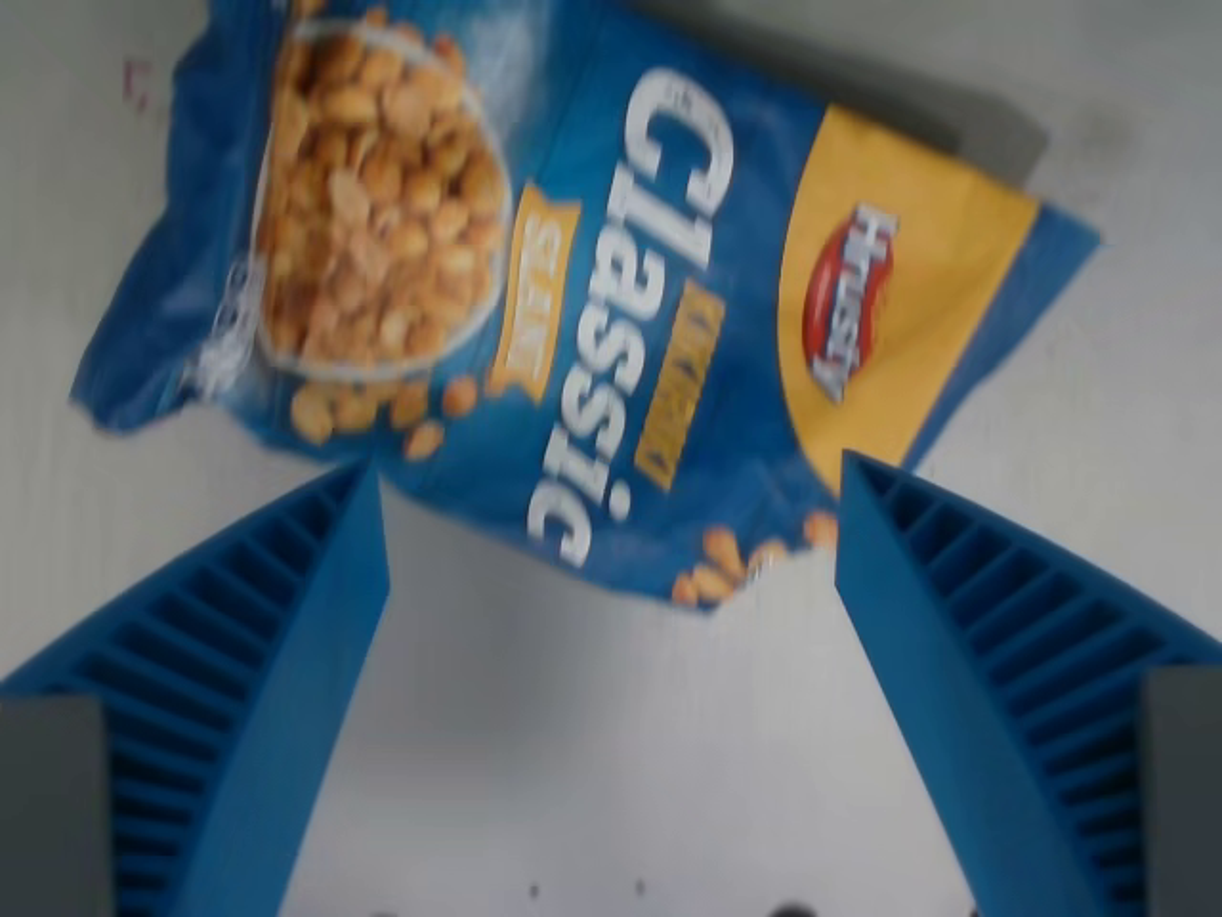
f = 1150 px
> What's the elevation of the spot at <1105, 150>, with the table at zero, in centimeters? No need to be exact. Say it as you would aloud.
zero centimetres
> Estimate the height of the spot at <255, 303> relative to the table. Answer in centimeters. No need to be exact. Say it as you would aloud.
three centimetres
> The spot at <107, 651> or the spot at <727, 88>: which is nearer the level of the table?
the spot at <727, 88>
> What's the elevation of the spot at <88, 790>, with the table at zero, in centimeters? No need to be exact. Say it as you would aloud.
twenty-four centimetres
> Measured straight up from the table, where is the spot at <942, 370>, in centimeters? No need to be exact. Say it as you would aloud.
four centimetres
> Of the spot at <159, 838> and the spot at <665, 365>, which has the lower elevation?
the spot at <665, 365>
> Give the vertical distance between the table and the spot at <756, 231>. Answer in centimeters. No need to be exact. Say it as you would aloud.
two centimetres
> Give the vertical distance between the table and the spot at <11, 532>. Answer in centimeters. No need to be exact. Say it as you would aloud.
zero centimetres
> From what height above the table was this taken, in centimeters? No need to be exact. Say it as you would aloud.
thirty-one centimetres
